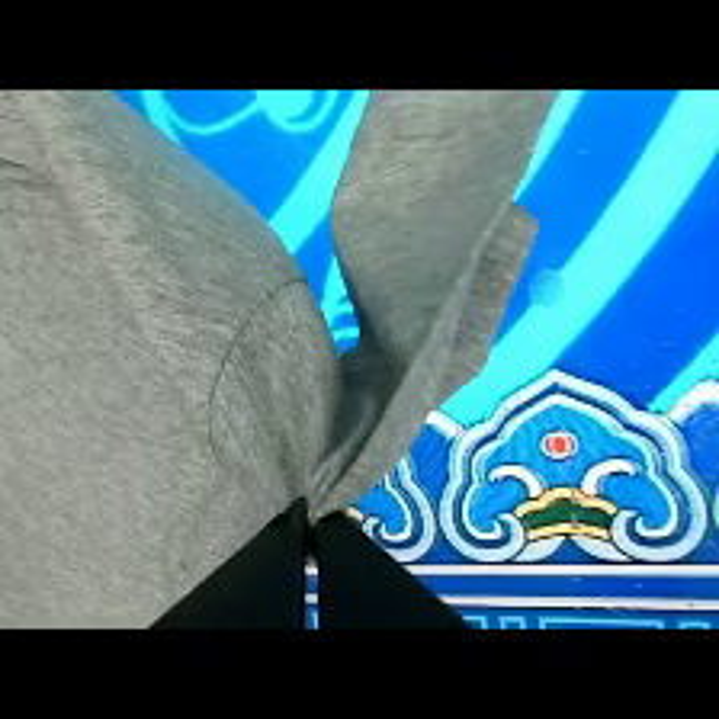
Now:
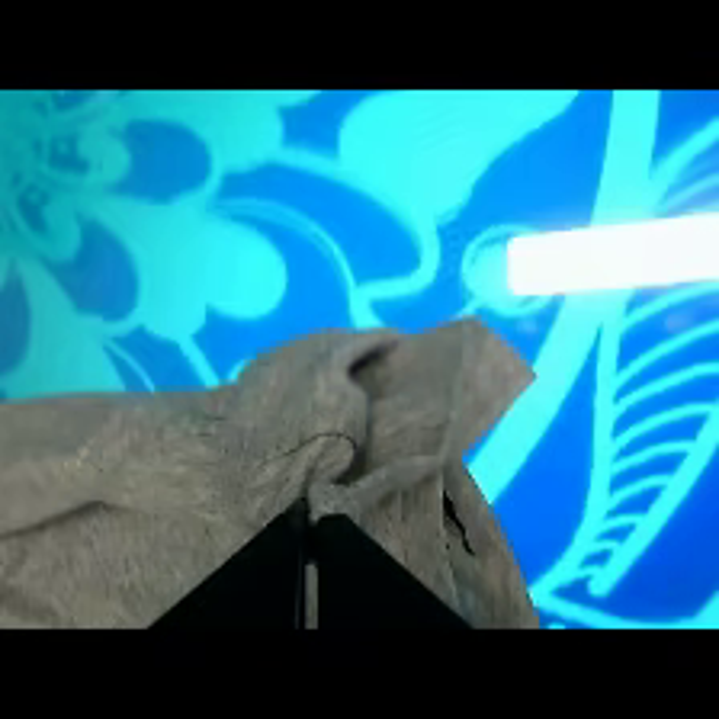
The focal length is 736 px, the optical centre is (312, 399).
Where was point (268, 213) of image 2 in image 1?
out of view
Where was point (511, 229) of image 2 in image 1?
out of view
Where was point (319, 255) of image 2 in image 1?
out of view
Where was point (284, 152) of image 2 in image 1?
out of view
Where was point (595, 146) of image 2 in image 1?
out of view
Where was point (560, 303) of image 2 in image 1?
out of view
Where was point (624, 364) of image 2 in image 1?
out of view
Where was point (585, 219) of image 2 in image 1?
out of view
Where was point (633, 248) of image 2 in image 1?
out of view
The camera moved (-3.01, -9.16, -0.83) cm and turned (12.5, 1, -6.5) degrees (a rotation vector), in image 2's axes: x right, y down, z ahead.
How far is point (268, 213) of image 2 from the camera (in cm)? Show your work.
Match in image 1: out of view, so can't triangulate
Depth ~ 30.7 cm
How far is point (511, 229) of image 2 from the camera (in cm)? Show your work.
Match in image 1: out of view, so can't triangulate
Depth ~ 27.7 cm
